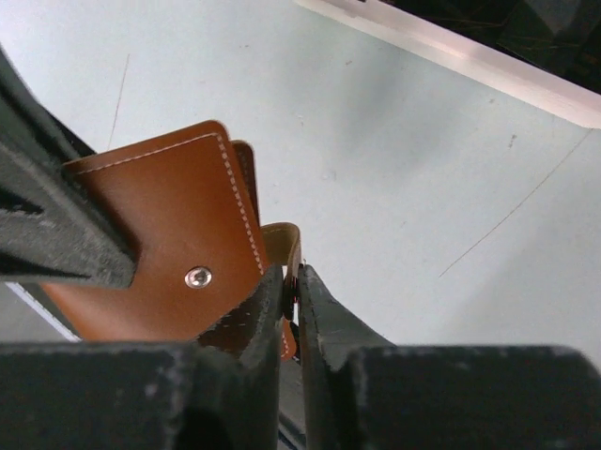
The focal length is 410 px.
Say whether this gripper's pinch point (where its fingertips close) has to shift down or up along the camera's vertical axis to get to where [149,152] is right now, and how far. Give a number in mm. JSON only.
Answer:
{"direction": "up", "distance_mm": 39}

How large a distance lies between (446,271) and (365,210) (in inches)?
2.58

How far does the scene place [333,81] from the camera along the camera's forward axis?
0.253m

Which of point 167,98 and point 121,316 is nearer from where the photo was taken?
point 121,316

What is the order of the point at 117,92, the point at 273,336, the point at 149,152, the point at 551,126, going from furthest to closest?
1. the point at 117,92
2. the point at 551,126
3. the point at 149,152
4. the point at 273,336

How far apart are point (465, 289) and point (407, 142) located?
0.102 m

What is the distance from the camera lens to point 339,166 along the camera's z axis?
263 millimetres

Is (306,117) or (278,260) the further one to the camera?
(306,117)

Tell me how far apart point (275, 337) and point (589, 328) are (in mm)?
256

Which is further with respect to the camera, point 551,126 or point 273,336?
point 551,126

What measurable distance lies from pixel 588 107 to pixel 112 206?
195mm

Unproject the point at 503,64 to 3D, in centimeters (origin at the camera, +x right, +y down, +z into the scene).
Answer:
(8.9, -7.1, 17.9)

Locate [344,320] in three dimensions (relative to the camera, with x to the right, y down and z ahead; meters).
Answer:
(0.010, 0.022, 0.093)

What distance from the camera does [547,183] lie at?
0.241m

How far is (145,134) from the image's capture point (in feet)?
0.934

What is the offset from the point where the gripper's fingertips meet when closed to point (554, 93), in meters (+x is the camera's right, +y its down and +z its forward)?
(0.114, -0.075, 0.028)

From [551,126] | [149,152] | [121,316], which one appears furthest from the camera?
[551,126]

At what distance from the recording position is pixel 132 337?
0.480 ft

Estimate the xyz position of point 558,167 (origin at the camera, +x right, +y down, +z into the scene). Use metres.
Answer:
(0.151, -0.034, 0.239)

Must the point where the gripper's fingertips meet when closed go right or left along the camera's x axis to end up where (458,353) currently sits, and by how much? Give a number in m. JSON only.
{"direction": "right", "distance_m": 0.017}

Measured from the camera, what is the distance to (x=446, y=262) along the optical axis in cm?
26.2

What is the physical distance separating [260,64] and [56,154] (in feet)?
0.566

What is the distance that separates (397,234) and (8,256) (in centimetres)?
21.1

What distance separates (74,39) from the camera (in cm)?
28.1

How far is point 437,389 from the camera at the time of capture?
3.3 cm

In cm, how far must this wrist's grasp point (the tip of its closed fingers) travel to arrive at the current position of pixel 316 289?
3.5

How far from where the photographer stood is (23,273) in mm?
116
